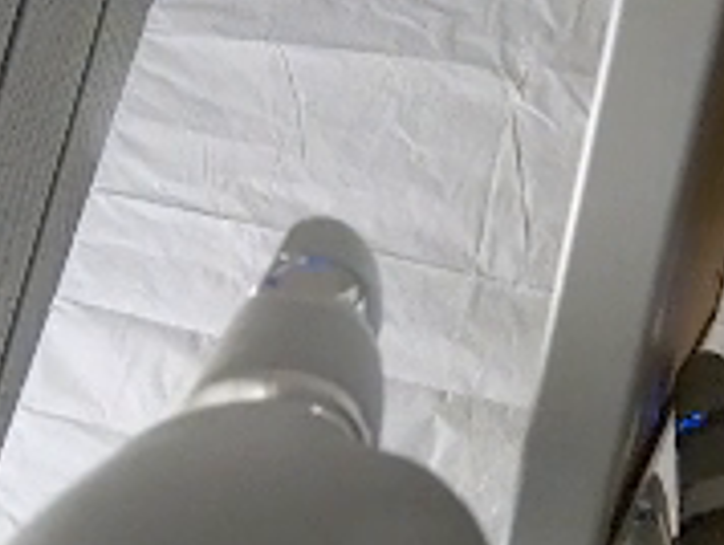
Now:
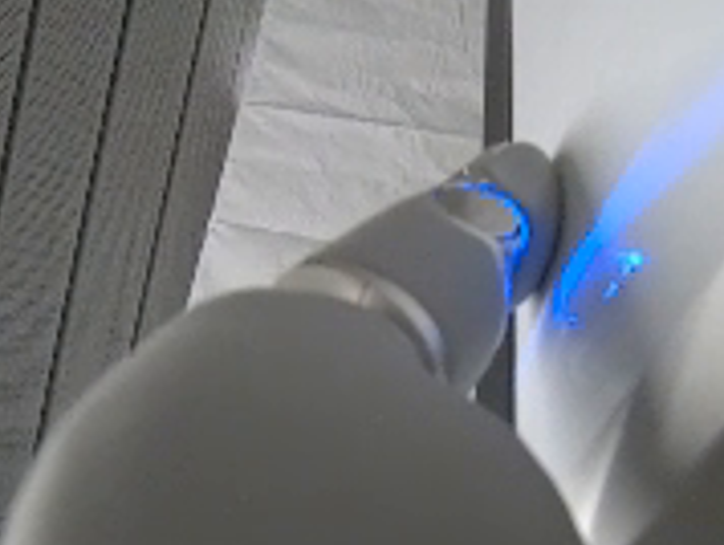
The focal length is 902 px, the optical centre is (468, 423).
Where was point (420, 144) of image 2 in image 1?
[258, 240]
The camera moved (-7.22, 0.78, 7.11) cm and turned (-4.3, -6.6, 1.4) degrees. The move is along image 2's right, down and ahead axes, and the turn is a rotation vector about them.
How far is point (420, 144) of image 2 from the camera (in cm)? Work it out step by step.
In image 1: (258, 240)
Lens distortion: small, but non-square pixels can throw off triangulation
Depth by eye ≈ 94.1 cm
